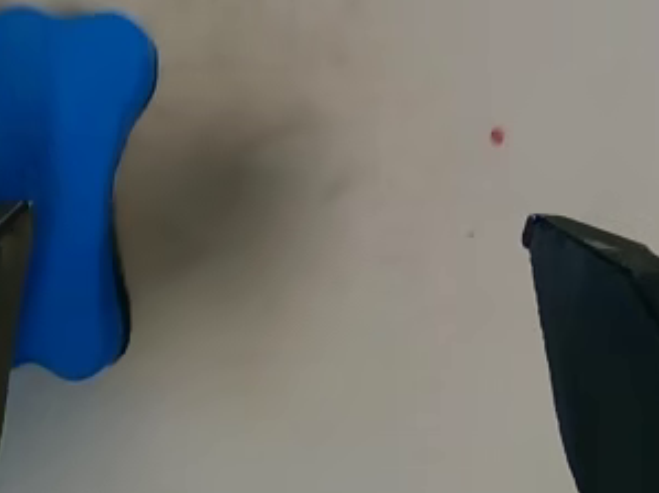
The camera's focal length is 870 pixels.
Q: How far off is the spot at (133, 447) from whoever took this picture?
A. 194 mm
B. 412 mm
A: A
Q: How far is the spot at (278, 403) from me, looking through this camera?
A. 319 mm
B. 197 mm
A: B
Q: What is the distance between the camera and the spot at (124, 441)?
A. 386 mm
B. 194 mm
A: B
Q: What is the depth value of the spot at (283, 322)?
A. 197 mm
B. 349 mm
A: A
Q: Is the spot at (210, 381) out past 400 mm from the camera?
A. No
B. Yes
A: A
